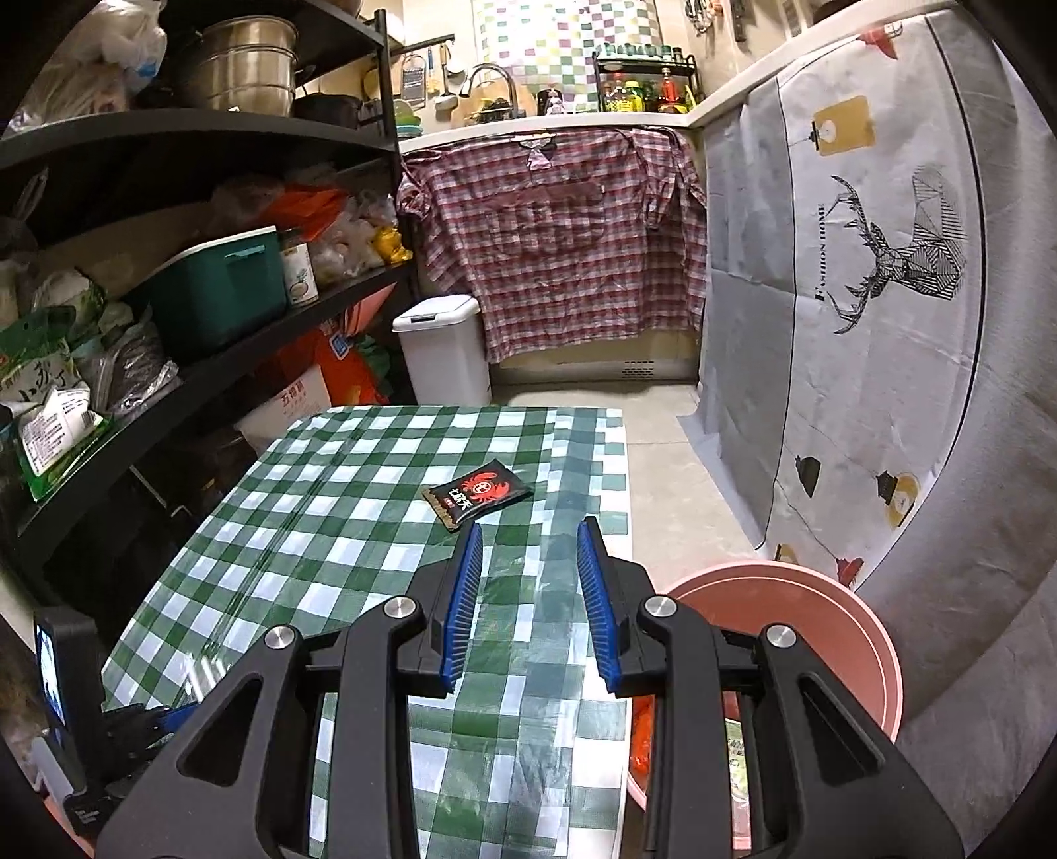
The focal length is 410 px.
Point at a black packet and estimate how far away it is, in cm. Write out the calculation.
Location: (489, 487)
Edge pixels: (435, 511), (514, 474)
Span in pixels = √((514 − 435)² + (511 − 474)²) = 87 px
Physical span ≈ 8.6 cm
Distance from the camera = focal length × physical span ÷ span in pixels = 410 × 8.6 ÷ 87 = 40.5 cm
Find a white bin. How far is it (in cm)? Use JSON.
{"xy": [442, 341], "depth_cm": 95.7}
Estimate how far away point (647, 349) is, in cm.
119.9
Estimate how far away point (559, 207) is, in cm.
96.2
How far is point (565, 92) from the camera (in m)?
1.222
